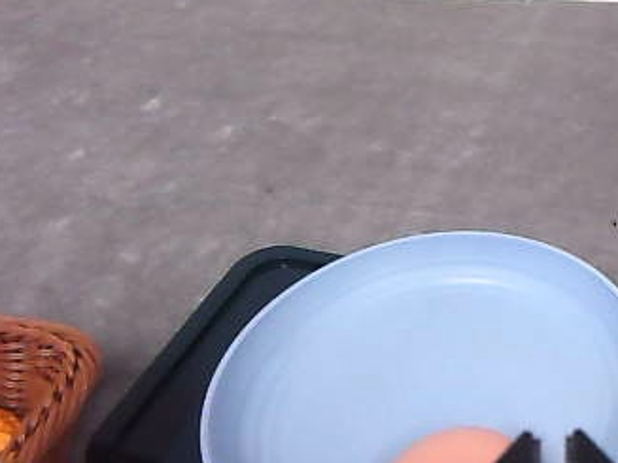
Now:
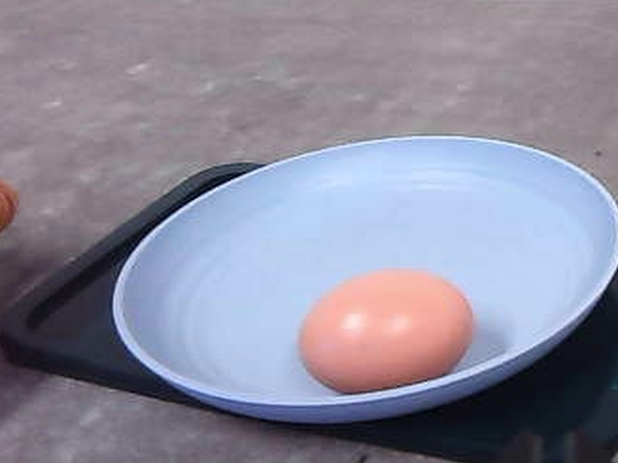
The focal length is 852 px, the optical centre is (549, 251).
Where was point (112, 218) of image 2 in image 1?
[165, 310]
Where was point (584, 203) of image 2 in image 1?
[612, 314]
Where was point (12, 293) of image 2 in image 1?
[89, 407]
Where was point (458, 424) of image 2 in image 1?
out of view
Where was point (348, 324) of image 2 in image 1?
out of view
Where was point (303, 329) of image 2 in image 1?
out of view
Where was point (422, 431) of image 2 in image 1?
out of view
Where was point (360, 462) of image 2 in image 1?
out of view
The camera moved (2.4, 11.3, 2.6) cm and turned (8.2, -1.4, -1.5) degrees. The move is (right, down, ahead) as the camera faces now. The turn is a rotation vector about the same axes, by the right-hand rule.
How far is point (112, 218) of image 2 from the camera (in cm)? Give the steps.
In image 1: (165, 310)
Lens distortion: small
With the camera's turn undone = (165, 310) rotated by (-8.2, 1.4, 1.5) degrees = (180, 423)
Shift in y = 423 - 218 = 205 px
Pixels from centre = 423 - 251 = 172 px
Depth = (focal length * move down - pixels from centre * move ahead) / shift = (852 * 11.3 - 172 * 2.6) / 205 = (9627.6 - 447.2) / 205 = 9180.4 / 205 = 44.8 cm
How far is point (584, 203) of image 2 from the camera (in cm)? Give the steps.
In image 1: (612, 314)
Lens distortion: small
With the camera's turn undone = (612, 314) rotated by (-8.2, 1.4, 1.5) degrees = (631, 441)
Shift in y = 441 - 203 = 238 px
Pixels from centre = 441 - 251 = 190 px
Depth = (focal length * move down - pixels from centre * move ahead) / shift = (852 * 11.3 - 190 * 2.6) / 238 = (9627.6 - 494) / 238 = 9133.6 / 238 = 38.4 cm
